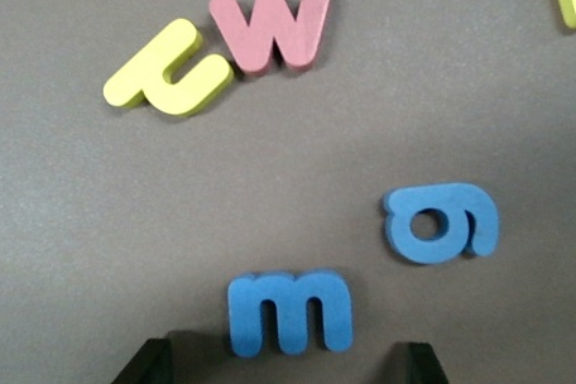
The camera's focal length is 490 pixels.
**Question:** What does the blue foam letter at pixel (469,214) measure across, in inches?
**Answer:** approx. 0.9 inches

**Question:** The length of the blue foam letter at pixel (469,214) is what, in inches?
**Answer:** approx. 1.3 inches

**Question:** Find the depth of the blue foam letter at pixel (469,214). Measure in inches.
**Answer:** approx. 5.9 inches

